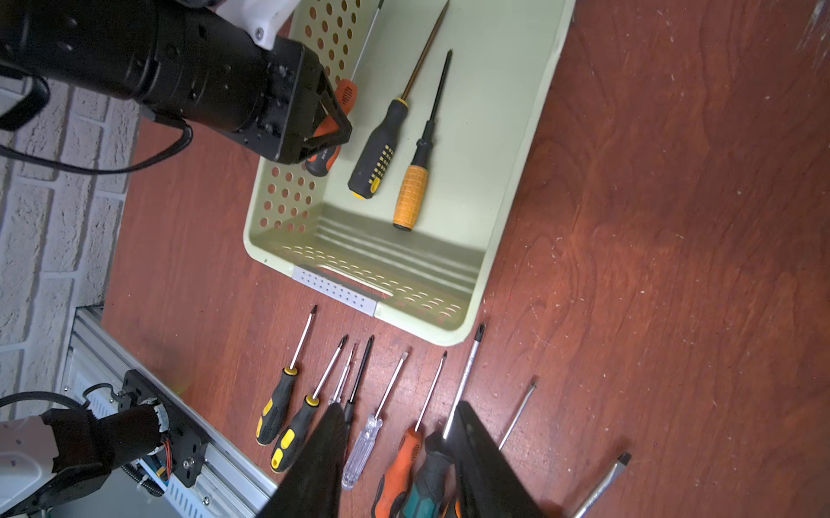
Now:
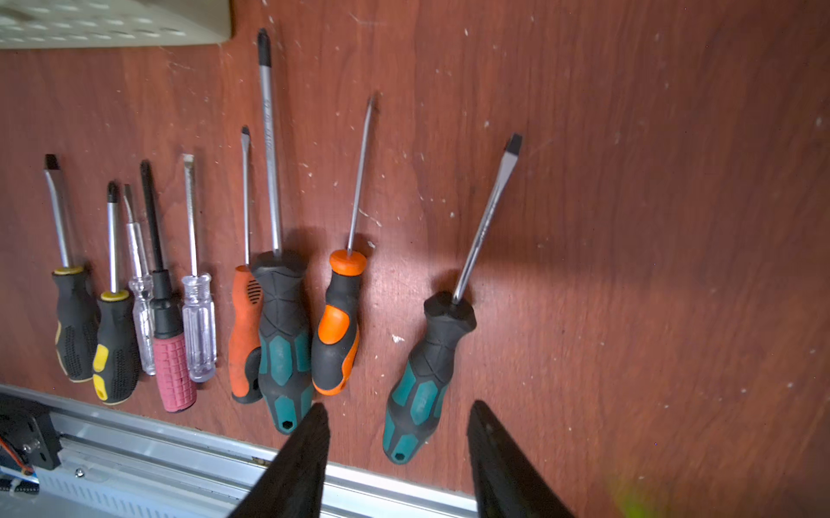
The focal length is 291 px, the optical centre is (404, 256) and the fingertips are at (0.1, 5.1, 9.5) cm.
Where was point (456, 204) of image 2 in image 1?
[574, 465]
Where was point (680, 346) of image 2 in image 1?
out of view
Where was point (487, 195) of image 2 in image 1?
[598, 478]
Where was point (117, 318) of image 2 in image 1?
[308, 416]
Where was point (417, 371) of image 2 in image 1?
out of view
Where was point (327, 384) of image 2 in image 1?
out of view
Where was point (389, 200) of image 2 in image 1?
[527, 440]
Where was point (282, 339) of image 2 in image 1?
[431, 502]
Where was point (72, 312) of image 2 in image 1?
[282, 399]
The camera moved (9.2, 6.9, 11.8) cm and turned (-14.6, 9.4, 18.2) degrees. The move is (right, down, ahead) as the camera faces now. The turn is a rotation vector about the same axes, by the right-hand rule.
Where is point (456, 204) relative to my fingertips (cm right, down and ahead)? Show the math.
In image 1: (574, 465)
Lens distortion: small, but non-square pixels can throw off triangulation
Depth ≈ 14.5 cm
Right of the camera ≈ 2.6 cm
Down from the camera ≈ -2.4 cm
Offset = (right, down, depth) - fingertips = (2.6, -2.4, 14.5) - (0.1, 5.1, 9.5) = (2.5, -7.5, 5.0) cm
If I closed now, would that point be between the fingertips? no
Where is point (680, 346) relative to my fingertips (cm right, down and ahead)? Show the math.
In image 1: out of view, so can't triangulate
Depth ≈ 14.3 cm
Right of the camera ≈ 13.6 cm
Down from the camera ≈ 4.2 cm
Offset = (right, down, depth) - fingertips = (13.6, 4.2, 14.3) - (0.1, 5.1, 9.5) = (13.5, -0.9, 4.8) cm
If I closed now, would that point be between the fingertips? no
